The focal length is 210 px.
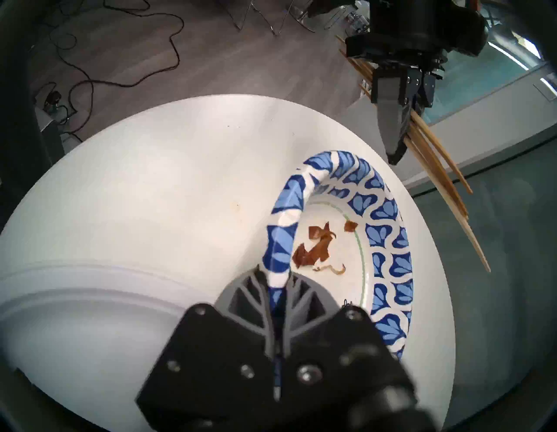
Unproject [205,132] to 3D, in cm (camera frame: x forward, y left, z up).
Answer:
(21.7, 7.4, 8.2)

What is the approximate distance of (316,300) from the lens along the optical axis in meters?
0.086

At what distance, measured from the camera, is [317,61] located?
237.9 cm

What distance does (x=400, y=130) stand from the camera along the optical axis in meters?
0.190

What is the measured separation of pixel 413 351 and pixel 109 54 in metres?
1.701

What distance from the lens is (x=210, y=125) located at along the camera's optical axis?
0.224 metres

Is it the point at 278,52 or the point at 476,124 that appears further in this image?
the point at 278,52

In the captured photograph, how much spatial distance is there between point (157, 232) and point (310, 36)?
11.277 feet

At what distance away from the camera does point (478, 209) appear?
29.92 inches

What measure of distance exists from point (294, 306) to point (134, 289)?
0.098 meters

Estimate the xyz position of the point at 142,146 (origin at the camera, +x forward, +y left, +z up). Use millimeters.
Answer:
(173, 116, 56)

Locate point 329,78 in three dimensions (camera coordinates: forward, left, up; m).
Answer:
(2.402, -0.638, 1.582)

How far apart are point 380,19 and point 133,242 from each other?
271 mm

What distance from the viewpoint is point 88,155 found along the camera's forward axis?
0.144 metres

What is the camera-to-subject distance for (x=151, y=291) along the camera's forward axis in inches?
4.79

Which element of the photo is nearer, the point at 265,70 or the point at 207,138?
the point at 207,138

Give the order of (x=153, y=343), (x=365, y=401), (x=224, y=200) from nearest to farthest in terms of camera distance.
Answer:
(x=365, y=401), (x=153, y=343), (x=224, y=200)

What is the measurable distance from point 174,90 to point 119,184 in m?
1.229

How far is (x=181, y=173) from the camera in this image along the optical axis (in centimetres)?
18.7

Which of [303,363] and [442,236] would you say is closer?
[303,363]

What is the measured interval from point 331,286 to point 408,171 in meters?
0.984

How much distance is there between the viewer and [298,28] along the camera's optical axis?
95.98 inches

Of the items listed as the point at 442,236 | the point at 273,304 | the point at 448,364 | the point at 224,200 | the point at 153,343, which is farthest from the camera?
the point at 442,236
